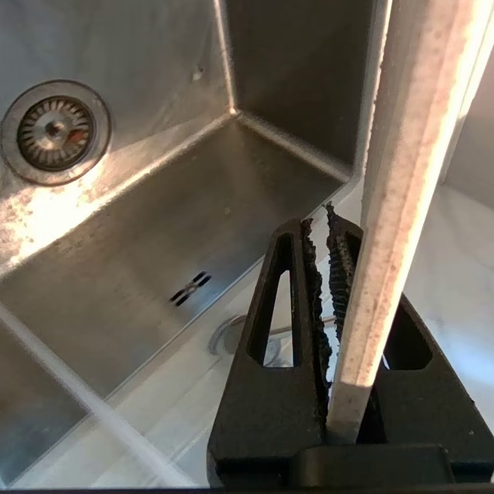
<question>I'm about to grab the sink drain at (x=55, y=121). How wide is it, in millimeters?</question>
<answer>116 millimeters</answer>
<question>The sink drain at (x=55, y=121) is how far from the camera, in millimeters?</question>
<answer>451 millimeters</answer>
